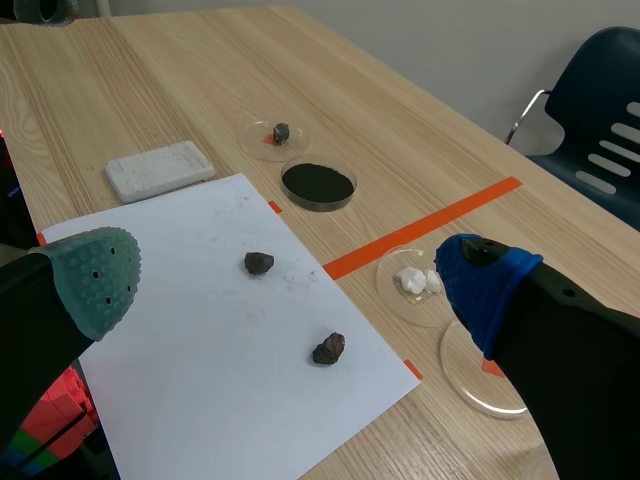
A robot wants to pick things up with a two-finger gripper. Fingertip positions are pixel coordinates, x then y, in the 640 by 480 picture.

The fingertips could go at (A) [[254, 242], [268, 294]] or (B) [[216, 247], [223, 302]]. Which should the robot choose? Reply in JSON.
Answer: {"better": "A", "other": "misses"}

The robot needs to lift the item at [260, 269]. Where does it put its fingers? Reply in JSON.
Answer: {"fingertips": [[241, 285], [272, 250]]}

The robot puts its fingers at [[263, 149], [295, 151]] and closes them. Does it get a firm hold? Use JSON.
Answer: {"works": false, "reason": "misses"}

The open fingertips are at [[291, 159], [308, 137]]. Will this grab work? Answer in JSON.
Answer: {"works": false, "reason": "misses"}

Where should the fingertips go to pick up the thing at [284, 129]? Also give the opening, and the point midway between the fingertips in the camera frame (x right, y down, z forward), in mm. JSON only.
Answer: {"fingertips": [[265, 137], [296, 141]], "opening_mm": 39, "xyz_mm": [-58, -126, 502]}

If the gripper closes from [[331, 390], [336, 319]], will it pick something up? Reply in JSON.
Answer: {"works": true}

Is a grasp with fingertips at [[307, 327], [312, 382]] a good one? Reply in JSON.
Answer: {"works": false, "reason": "slips"}

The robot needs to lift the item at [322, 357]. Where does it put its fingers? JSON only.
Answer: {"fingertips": [[302, 343], [353, 361]]}

